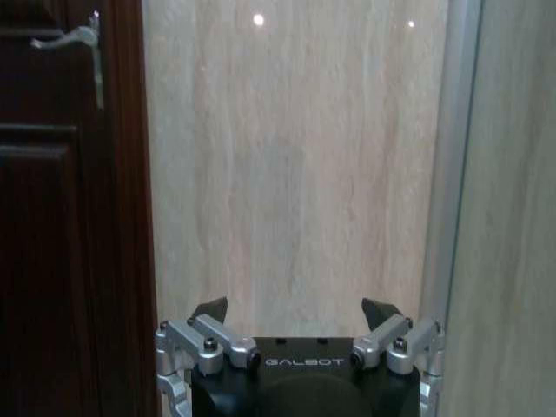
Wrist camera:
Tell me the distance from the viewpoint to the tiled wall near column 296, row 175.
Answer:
50.0 cm
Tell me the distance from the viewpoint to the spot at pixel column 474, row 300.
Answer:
53.5 cm
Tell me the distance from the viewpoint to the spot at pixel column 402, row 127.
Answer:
49.3 cm
